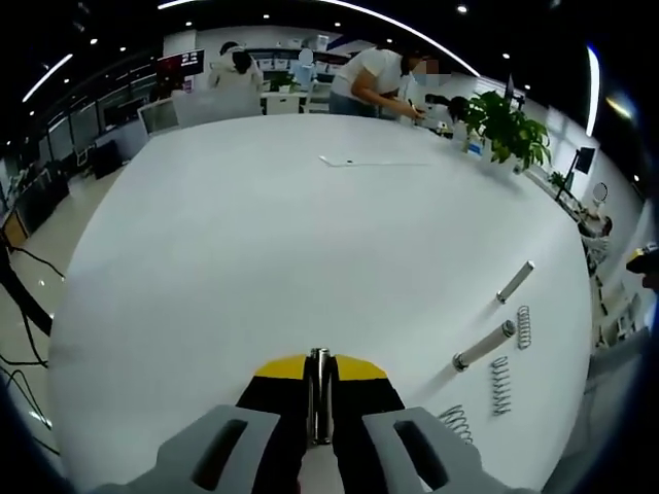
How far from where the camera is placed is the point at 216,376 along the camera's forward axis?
11.6cm

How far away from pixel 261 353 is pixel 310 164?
0.33 m

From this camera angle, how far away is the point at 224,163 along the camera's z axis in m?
0.35

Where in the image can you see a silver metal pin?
(319, 406)

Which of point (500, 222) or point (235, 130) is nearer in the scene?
point (500, 222)

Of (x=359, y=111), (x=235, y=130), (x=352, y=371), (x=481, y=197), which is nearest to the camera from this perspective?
(x=352, y=371)

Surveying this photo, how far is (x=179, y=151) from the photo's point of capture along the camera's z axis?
406mm

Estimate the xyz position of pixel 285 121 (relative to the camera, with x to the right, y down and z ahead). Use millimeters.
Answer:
(-135, -468, 644)

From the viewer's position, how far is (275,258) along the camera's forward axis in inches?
7.72

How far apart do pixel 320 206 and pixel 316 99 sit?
9.502 ft

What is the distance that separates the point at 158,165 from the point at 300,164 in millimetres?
332

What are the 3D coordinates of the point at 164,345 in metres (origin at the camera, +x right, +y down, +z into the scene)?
(-0.121, 0.067, 0.121)

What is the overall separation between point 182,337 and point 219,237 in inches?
4.44

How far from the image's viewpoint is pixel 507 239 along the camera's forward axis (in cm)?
28.4

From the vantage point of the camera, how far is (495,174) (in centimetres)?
61.1

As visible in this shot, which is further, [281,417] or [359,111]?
[359,111]

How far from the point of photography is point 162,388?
9.8cm

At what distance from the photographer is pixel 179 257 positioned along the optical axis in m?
0.18
